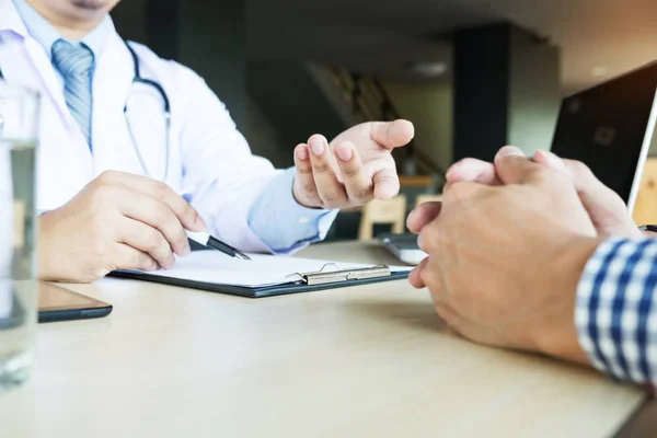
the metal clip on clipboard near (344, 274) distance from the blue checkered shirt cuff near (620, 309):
328 mm
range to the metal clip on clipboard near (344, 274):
908 mm
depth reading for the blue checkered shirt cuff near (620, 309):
629 mm
